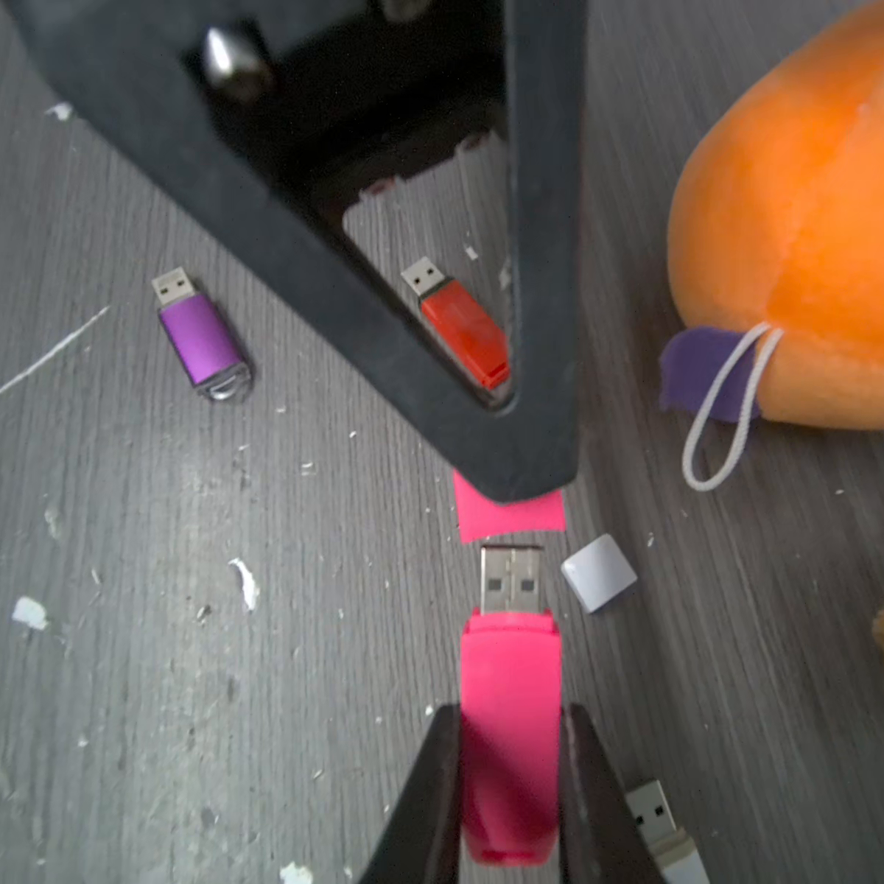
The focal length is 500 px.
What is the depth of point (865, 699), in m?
0.149
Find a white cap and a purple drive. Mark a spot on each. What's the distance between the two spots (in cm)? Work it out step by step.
White cap: at (598, 583), depth ~ 14.8 cm
Purple drive: at (204, 340), depth ~ 16.8 cm
Gap in the image plane ~ 14.9 cm
Depth gap = 16.8 - 14.8 = 2.0 cm
Distance = sqrt(gap in the image plane**2 + depth gap**2) = sqrt(14.9**2 + 2.0**2) = 15.0 cm
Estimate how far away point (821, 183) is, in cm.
11.0
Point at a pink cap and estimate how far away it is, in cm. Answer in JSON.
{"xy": [506, 517], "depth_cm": 8.3}
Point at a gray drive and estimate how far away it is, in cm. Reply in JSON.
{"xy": [661, 830], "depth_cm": 13.3}
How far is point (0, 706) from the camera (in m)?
0.137
